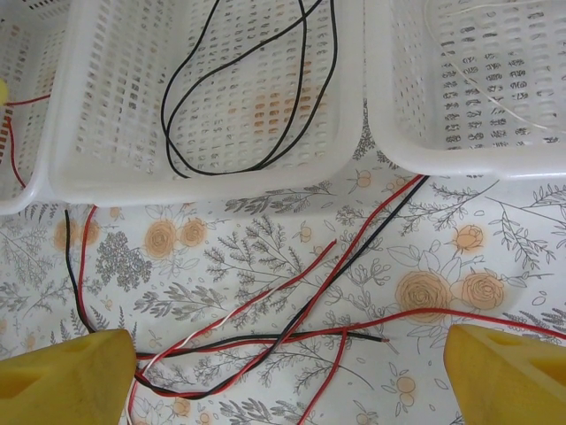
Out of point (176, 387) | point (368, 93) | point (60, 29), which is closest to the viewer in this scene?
point (368, 93)

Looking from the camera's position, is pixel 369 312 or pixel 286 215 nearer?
pixel 369 312

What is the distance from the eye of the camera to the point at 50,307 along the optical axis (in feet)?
1.319

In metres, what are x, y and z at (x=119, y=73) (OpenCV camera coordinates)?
(-0.166, -0.138, 0.342)

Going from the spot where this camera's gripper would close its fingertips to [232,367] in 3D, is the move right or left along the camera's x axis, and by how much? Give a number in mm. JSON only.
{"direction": "left", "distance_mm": 49}

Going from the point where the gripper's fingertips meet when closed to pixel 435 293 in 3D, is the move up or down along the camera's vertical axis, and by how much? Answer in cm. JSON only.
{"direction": "down", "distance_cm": 2.5}

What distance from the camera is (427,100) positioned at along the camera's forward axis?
0.279m

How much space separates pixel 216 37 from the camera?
0.388 m

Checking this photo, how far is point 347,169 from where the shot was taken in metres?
0.304

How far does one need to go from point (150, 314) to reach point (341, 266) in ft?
0.662

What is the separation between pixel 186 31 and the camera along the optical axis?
0.407 metres

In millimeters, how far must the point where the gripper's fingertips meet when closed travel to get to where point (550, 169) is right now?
149

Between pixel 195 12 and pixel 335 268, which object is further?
pixel 195 12

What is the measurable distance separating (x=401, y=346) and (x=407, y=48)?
0.714 feet

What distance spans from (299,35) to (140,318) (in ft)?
1.079

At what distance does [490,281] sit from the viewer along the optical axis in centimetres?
24.7

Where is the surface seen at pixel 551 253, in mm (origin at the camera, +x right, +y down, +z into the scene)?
(185, 29, 237)

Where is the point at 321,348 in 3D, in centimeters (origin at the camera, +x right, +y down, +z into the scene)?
(2.9, 11.1, 28.0)

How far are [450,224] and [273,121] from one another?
18.4 centimetres

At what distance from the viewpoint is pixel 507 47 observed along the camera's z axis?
0.888 feet

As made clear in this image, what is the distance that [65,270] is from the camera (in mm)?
406

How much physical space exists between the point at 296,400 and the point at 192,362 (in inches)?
4.13

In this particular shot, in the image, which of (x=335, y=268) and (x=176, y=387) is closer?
(x=335, y=268)

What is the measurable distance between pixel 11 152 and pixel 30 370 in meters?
0.535

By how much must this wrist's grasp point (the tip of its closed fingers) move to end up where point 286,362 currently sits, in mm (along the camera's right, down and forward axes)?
(0, 90, 194)

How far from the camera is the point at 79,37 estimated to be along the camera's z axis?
315 millimetres

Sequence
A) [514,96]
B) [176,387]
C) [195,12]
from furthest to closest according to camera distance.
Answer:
[195,12]
[176,387]
[514,96]
